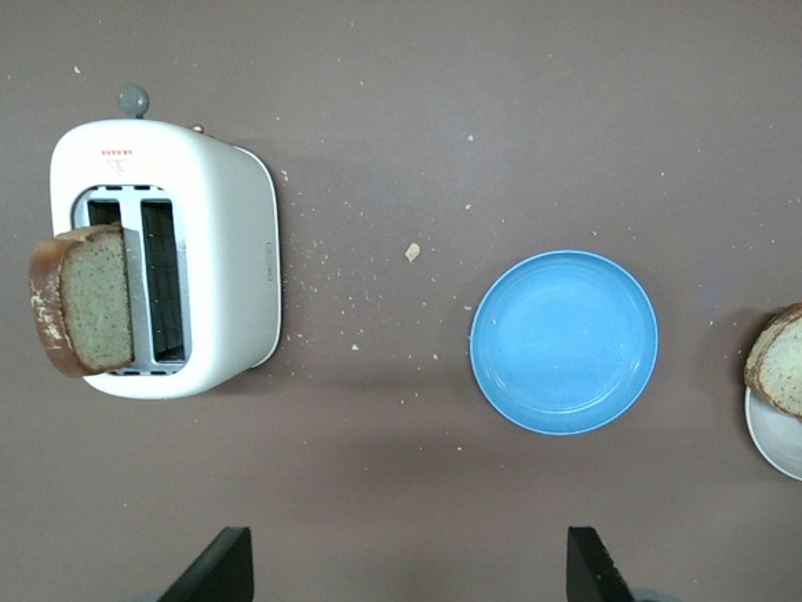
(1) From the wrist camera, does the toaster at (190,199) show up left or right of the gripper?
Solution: left
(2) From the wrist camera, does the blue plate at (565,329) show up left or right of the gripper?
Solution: right
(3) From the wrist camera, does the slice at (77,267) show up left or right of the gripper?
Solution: left
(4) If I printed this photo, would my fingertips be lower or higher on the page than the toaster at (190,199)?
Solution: lower
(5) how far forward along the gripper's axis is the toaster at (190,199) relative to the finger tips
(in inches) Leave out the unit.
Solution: 10.1
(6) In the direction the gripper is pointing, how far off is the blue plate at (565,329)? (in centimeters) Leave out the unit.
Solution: 41.8
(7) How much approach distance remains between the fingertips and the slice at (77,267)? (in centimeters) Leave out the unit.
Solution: 20.8
